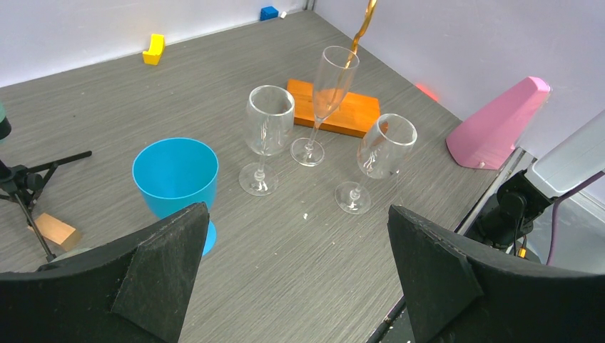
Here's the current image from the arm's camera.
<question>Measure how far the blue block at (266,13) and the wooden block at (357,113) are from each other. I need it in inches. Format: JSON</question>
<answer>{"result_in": 16.9}</answer>
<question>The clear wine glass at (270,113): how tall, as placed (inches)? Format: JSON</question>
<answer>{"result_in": 7.1}</answer>
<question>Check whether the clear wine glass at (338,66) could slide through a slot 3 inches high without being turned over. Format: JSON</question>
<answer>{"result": false}</answer>
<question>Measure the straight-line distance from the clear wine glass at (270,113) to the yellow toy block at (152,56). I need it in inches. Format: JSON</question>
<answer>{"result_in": 14.9}</answer>
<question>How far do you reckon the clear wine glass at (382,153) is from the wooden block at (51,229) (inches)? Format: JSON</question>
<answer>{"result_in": 17.4}</answer>
